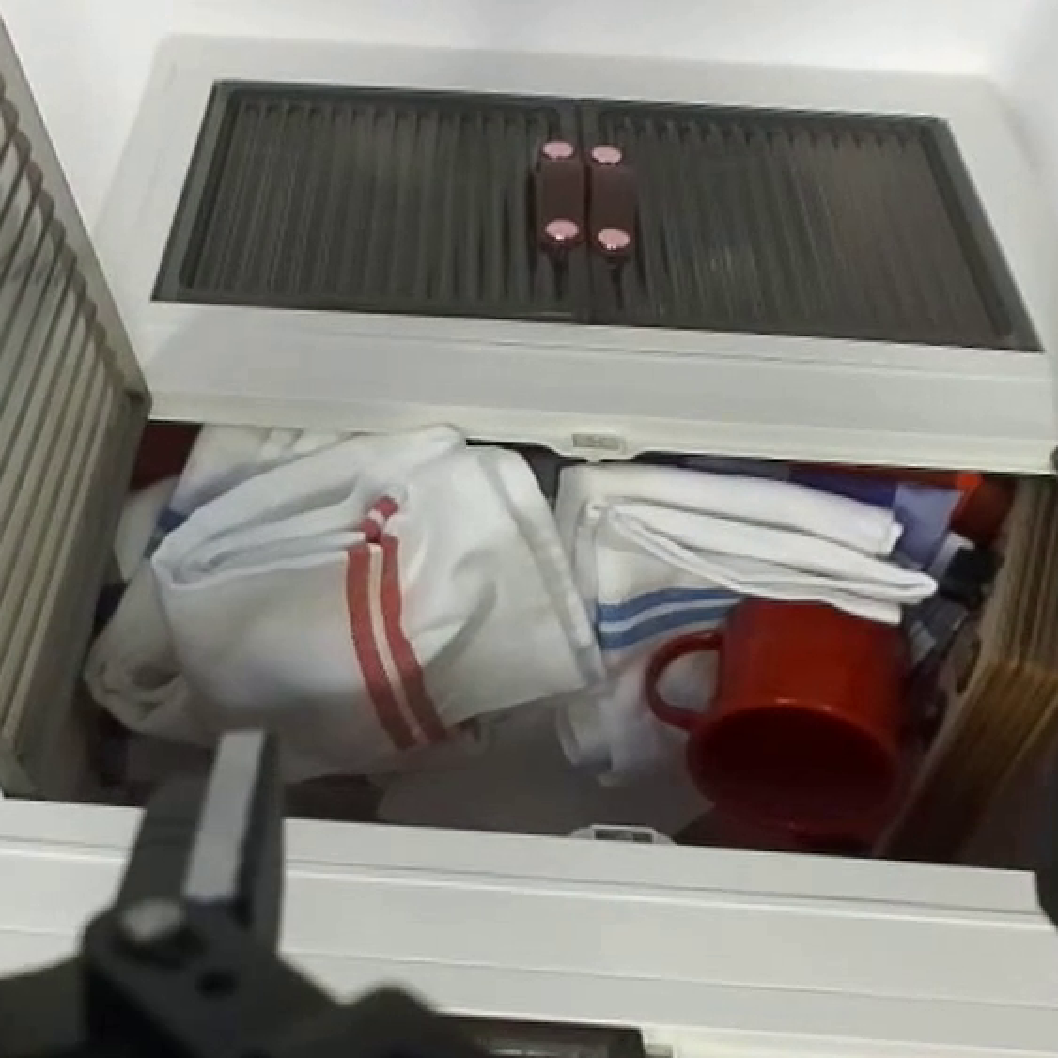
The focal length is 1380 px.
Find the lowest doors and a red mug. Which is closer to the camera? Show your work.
Lowest doors: pixel (579, 203), depth: about 64.8 cm
Red mug: pixel (795, 711), depth: about 56.6 cm
Comparison: 56.6 < 64.8
Closer to the camera: red mug
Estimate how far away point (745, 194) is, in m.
0.66
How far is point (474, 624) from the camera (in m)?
0.58
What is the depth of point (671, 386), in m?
0.57
